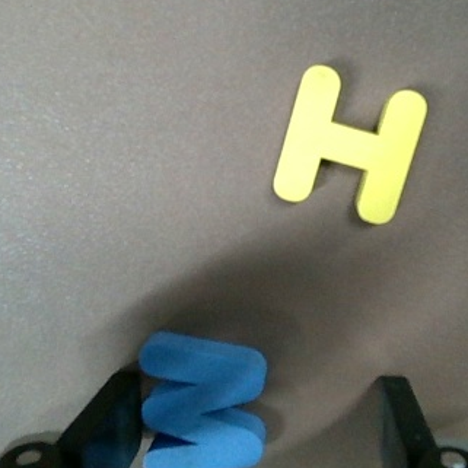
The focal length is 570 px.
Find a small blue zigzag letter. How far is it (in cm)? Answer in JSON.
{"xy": [210, 376], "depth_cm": 14.2}
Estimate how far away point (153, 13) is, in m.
0.130
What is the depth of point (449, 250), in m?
0.141
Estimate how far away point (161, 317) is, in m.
0.145
